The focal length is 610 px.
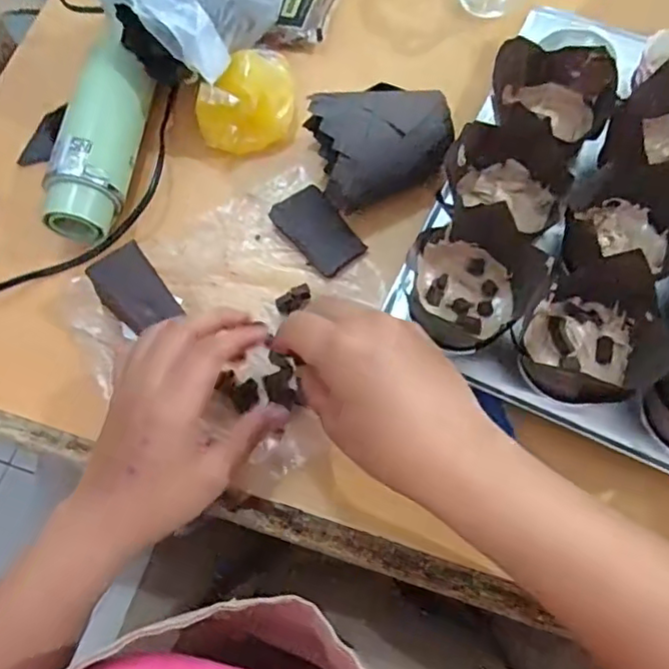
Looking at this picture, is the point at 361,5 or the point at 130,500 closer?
the point at 130,500

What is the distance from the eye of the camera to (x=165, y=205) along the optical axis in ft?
1.484

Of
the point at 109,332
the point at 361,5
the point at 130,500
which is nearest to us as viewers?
the point at 130,500

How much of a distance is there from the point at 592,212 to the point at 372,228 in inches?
5.78

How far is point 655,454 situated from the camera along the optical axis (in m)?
0.357

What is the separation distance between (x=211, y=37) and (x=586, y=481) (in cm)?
38.9

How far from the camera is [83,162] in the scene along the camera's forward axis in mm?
420

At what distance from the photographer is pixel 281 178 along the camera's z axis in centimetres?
46.0

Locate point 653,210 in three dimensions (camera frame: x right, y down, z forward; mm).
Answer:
(206, -80, 391)

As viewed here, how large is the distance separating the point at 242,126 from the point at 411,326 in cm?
24.1

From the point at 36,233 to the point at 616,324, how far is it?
0.428m

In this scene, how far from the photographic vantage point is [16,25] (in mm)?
543

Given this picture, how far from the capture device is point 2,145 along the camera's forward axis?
18.86 inches

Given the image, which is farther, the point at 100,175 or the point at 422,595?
the point at 422,595

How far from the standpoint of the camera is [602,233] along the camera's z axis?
0.380 metres

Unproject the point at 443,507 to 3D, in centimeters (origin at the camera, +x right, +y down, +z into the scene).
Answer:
(5.0, 8.0, 28.1)

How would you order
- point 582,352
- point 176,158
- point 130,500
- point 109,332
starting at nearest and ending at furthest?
point 130,500, point 582,352, point 109,332, point 176,158

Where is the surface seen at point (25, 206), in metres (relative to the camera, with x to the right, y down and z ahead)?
(-0.247, -0.102, 0.484)

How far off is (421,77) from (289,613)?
41.5cm

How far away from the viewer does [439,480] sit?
0.921ft

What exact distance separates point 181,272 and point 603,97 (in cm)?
31.1

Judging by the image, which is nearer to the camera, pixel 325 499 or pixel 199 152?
pixel 325 499

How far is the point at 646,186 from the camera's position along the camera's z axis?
39.3cm
